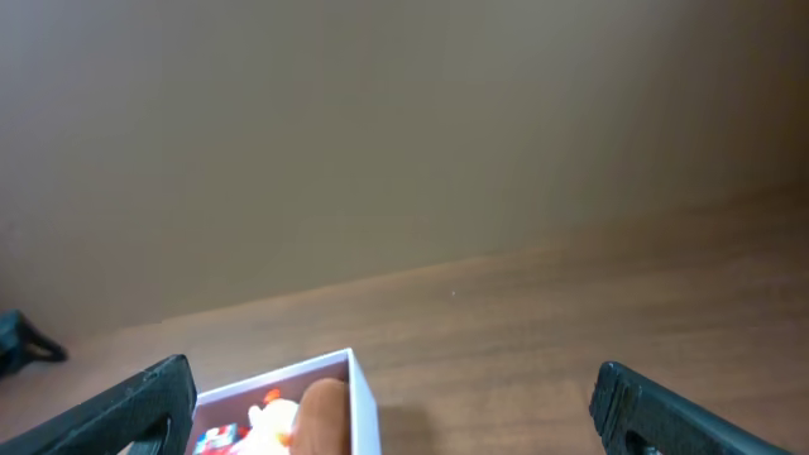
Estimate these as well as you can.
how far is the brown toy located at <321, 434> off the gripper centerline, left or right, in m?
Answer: 0.072 to the left
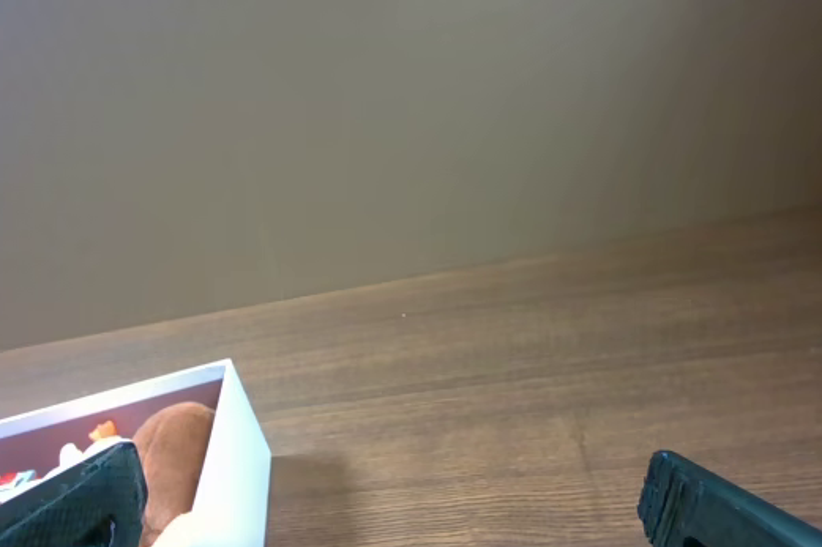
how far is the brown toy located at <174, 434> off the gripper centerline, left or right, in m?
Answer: 0.137 to the left
